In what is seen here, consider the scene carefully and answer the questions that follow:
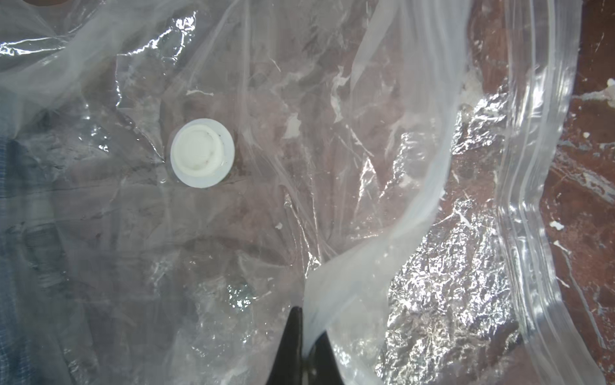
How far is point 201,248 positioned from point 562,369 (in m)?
0.280

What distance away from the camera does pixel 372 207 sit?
0.559 ft

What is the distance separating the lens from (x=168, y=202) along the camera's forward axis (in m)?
0.198

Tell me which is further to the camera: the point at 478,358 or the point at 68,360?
the point at 68,360

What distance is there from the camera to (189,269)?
19.3 centimetres

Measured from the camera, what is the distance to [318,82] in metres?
0.178

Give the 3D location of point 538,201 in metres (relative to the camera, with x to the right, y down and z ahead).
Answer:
(0.163, 0.006, 0.154)

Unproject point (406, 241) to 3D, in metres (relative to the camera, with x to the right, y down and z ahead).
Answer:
(0.075, 0.035, 0.166)

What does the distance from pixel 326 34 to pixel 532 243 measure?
21.1cm

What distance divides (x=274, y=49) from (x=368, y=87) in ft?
0.275

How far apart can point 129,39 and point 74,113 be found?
0.288 feet

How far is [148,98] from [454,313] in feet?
0.999

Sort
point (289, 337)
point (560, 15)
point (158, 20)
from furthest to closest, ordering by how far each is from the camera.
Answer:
point (158, 20), point (560, 15), point (289, 337)

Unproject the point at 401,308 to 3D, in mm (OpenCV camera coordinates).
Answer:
(71, 82, 166)

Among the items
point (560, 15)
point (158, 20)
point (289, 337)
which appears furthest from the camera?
point (158, 20)

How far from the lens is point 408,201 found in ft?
0.547

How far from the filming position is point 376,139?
6.72 inches

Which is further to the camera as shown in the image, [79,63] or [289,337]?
[79,63]

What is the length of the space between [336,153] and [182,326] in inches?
7.62

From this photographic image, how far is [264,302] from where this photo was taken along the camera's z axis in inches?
7.18

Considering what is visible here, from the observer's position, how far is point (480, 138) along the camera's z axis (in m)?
0.160

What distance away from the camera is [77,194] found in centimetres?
21.6

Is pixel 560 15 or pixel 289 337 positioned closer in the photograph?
pixel 289 337
